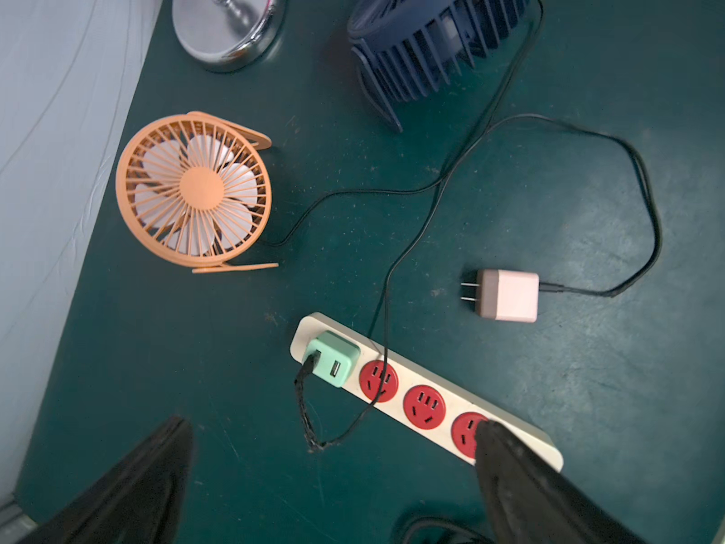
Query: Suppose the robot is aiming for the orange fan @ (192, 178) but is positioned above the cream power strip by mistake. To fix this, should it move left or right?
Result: Left.
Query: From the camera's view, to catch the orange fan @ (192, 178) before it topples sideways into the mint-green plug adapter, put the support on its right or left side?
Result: Right.
